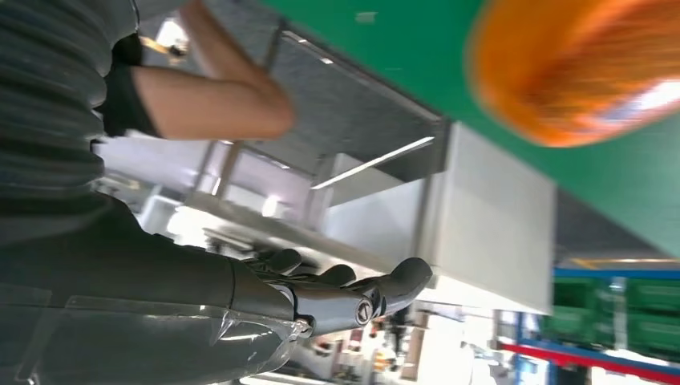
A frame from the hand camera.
> Tell me the distance between the camera and pixel 588,105.
14.7 centimeters
> Tell me the distance between the camera and the orange bottle @ 578,72.
13.7 centimeters
> Tell me the distance between the camera and pixel 642,75.
12.9 centimeters
> Tell me the distance between the camera and pixel 605,108.
14.6 centimeters
> Tell me the distance between the camera and pixel 524,106.
16.1 centimeters
> Tell me the distance between the camera and pixel 544,49.
13.8 centimeters
> I need to know if pixel 627,87 is closer than 9 centimeters to the camera. Reply YES or NO.
NO
